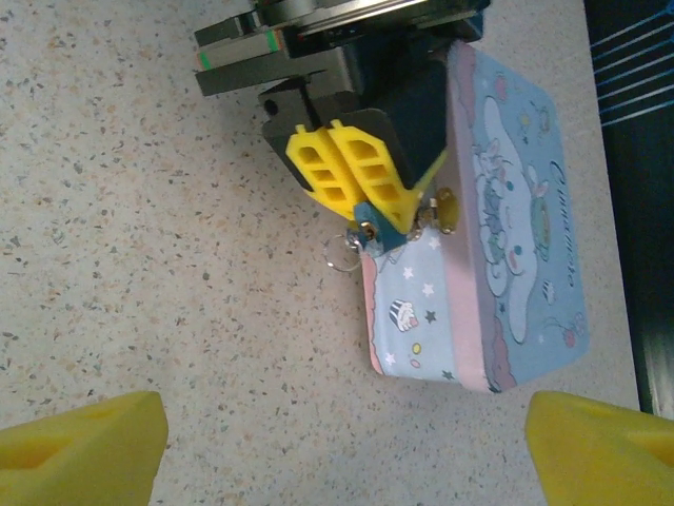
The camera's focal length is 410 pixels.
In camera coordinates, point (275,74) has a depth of 5.4 inches.
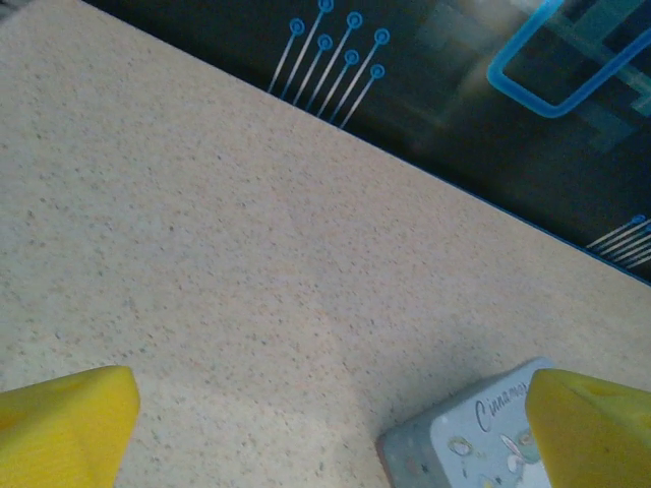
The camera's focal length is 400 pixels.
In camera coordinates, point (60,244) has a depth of 11.9 inches.
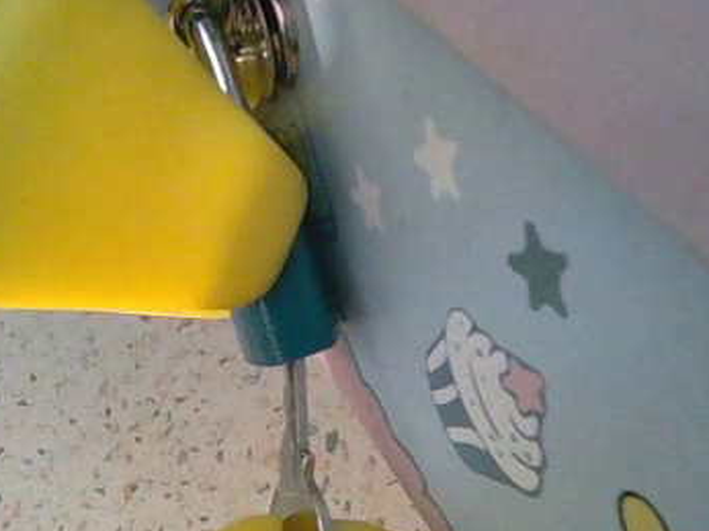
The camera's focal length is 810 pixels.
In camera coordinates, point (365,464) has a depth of 6.6 inches.
